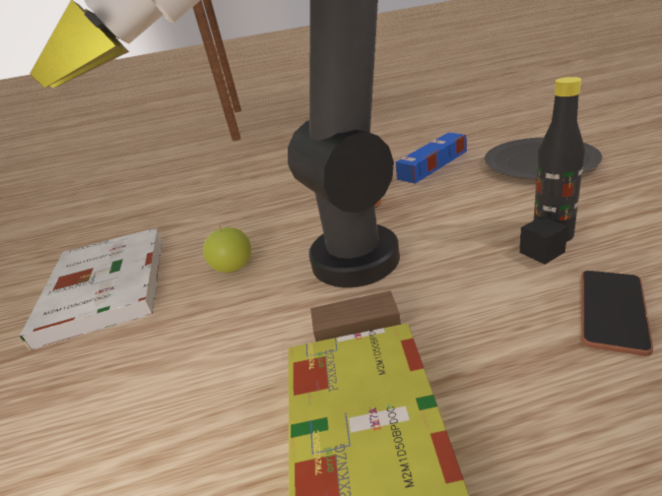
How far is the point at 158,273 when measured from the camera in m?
0.786

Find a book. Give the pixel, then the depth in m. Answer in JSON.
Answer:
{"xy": [97, 289], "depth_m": 0.718}

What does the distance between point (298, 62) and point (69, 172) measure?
153.5 centimetres

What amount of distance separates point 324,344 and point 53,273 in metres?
0.549

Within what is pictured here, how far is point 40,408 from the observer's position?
55.8 cm

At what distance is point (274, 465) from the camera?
433 millimetres

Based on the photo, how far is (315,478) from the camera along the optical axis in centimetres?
36.6

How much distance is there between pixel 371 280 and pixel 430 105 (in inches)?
36.56

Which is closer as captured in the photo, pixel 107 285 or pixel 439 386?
pixel 439 386

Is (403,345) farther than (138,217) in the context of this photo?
No

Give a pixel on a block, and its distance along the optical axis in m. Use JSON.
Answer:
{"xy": [543, 239], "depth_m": 0.599}

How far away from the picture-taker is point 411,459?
0.364 metres

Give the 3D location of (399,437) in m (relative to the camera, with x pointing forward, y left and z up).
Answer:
(0.383, -0.059, -0.163)

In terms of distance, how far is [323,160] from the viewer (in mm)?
553

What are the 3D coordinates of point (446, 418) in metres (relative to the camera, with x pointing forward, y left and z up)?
(0.438, -0.115, -0.170)

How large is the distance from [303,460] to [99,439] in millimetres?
257

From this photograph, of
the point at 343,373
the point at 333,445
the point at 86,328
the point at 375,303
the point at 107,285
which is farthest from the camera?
the point at 107,285

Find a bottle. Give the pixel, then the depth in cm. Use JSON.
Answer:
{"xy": [561, 159], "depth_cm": 58.7}

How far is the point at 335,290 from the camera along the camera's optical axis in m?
0.652

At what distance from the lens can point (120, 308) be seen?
66.9cm
